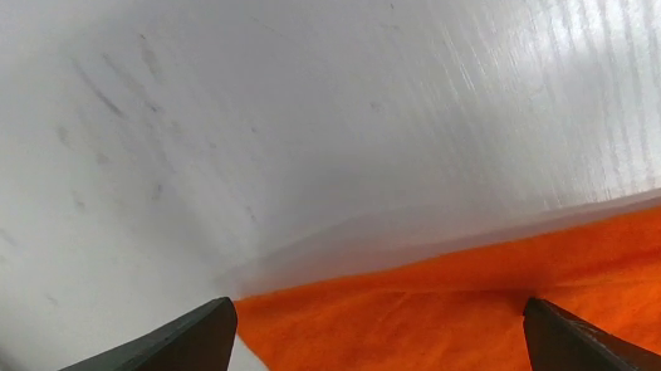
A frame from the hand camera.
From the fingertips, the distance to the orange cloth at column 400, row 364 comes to 1.2 inches.
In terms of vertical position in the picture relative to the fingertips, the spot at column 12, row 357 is further down.
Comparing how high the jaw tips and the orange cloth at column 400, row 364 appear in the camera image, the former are higher.
